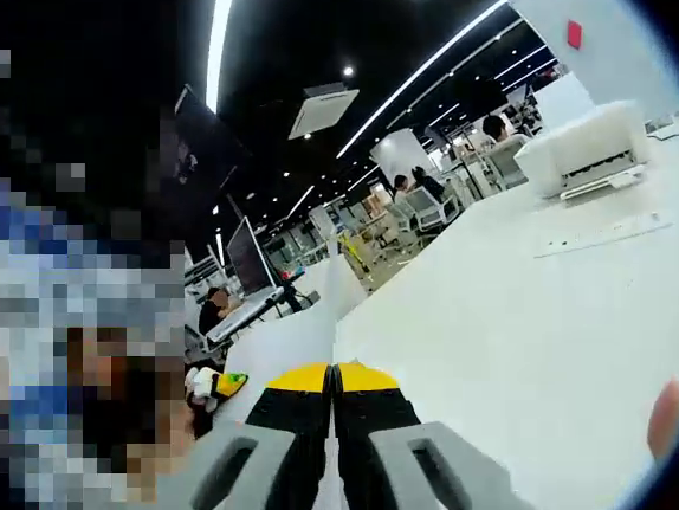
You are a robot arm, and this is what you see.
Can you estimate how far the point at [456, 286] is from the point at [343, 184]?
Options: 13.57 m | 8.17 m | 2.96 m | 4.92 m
4.92 m
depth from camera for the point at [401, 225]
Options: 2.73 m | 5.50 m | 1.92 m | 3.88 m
3.88 m
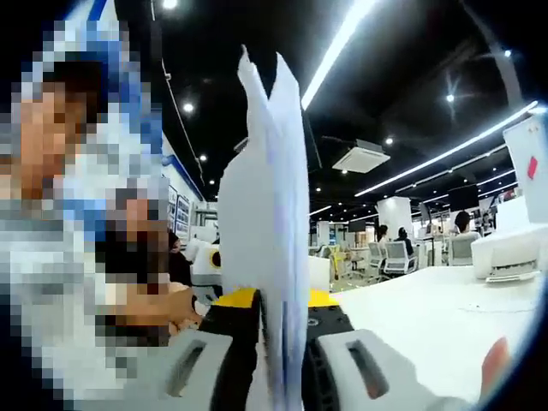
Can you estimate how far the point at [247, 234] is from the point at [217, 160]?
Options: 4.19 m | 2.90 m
4.19 m
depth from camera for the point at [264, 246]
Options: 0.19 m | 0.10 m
0.10 m
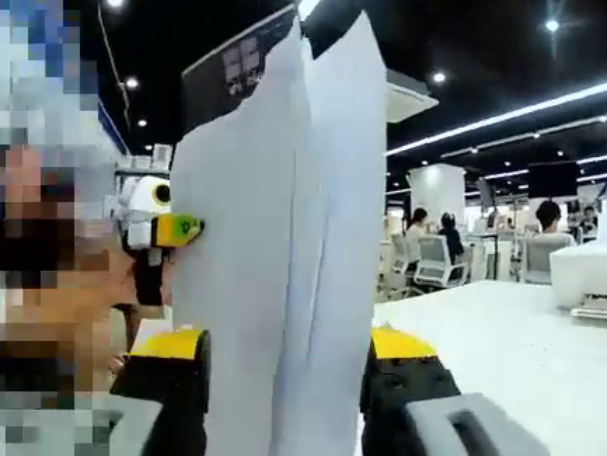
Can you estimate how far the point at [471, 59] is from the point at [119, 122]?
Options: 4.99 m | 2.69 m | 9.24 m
4.99 m
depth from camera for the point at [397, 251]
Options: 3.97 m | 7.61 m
3.97 m
